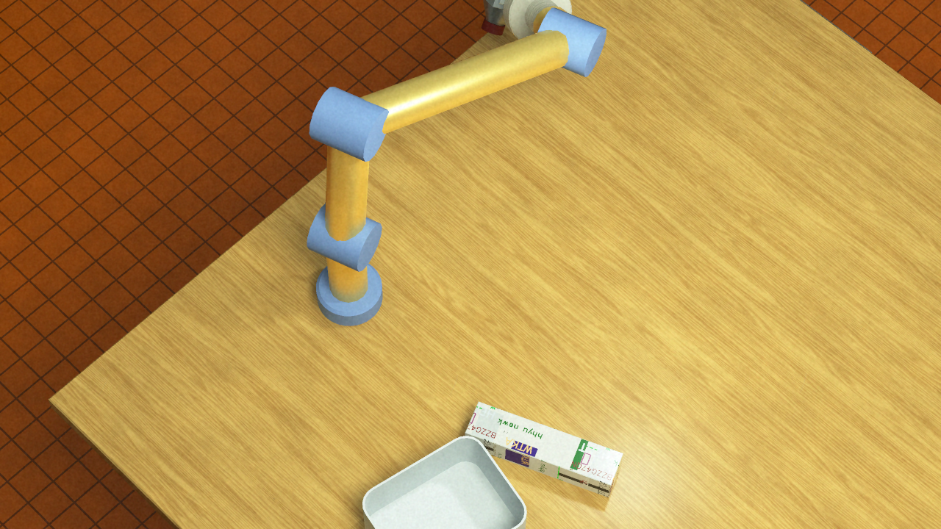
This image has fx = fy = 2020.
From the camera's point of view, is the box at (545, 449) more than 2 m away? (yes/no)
Yes
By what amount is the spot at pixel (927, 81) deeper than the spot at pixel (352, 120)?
1.56 m
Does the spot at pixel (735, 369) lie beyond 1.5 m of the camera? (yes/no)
Yes
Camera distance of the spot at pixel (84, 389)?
2.54 m
